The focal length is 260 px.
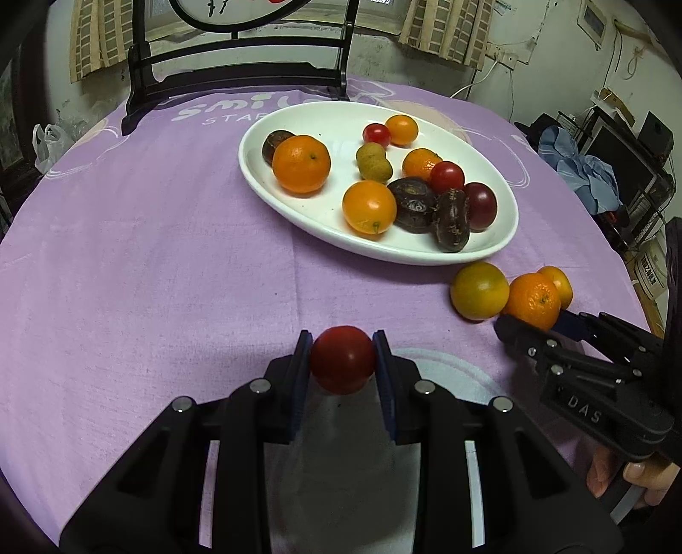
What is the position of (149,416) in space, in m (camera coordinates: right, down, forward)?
(-0.100, 0.076, 0.093)

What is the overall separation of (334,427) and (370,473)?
3.1cm

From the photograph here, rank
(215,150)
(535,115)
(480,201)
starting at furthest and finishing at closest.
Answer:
(535,115) > (215,150) > (480,201)

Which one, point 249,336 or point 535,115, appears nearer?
point 249,336

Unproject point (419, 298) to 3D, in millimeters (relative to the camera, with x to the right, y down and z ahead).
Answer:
(51, 18, 163)

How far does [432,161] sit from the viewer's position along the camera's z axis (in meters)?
0.202

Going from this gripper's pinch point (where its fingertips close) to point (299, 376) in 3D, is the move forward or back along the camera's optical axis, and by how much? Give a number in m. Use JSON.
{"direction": "back", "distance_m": 0.040}

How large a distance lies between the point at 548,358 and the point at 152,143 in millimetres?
409

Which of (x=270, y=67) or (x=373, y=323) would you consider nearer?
(x=373, y=323)

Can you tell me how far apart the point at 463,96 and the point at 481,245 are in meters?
1.094

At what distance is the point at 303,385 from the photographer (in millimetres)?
94

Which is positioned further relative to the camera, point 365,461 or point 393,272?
point 393,272

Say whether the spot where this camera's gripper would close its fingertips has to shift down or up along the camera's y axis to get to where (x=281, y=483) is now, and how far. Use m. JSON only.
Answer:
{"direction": "down", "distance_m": 0.065}

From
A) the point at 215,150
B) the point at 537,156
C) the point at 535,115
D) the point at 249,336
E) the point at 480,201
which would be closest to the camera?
the point at 249,336

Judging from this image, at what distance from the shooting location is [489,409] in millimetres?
63

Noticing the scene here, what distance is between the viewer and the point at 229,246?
0.533ft

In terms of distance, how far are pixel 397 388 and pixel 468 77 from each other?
1238 millimetres

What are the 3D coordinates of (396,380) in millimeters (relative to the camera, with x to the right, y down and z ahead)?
(19, 38, 84)

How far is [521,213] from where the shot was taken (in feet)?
0.809

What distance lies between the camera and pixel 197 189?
0.620ft

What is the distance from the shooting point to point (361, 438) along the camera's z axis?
11.0 cm

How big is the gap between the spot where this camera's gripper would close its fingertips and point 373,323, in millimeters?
26

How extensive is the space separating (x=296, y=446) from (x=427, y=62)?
3.886 ft

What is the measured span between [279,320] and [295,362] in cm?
4.9

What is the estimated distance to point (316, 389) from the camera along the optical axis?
0.122 metres

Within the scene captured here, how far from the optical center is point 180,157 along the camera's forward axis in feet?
0.696

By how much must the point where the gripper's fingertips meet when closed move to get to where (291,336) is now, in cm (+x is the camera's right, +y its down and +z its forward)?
(-2.6, 0.1, 0.5)
